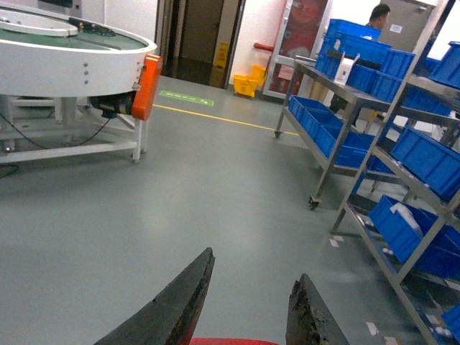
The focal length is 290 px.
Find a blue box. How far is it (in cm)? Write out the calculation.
Pixel: (430, 159)
Edges: (420, 178), (440, 143)
Apparent size = √((440 − 420)² + (178 − 143)²) = 40 px
True size ≈ 17.9 cm
Distance from the camera = focal length × true size ÷ apparent size = 290 × 17.9 ÷ 40 = 129.8 cm
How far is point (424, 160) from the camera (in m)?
1.384
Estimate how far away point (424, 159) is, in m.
1.387
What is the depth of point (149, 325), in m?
0.062
